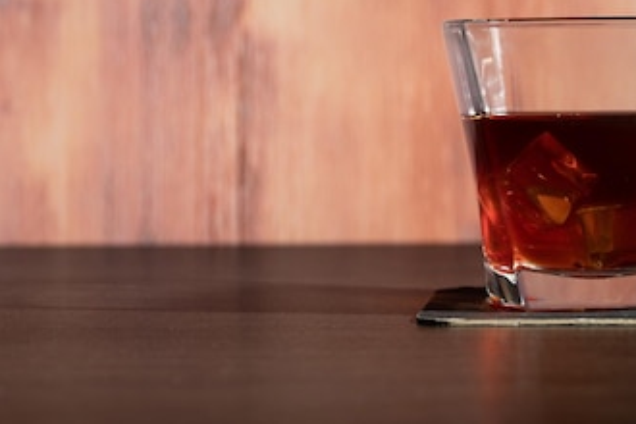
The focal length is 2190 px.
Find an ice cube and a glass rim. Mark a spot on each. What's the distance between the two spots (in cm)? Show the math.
Ice cube: at (546, 182), depth ≈ 65.2 cm
Glass rim: at (584, 22), depth ≈ 64.4 cm
Gap across the image ≈ 4.9 cm
Depth gap = 65.2 - 64.4 = 0.8 cm
Total distance = √(gap across the image² + depth gap²) = √(4.9² + 0.8²) = 5.0 cm
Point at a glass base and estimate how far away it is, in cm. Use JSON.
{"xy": [588, 290], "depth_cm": 64.2}
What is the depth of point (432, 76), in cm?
99.8
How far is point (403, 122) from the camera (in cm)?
99.9
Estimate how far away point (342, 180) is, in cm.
99.8
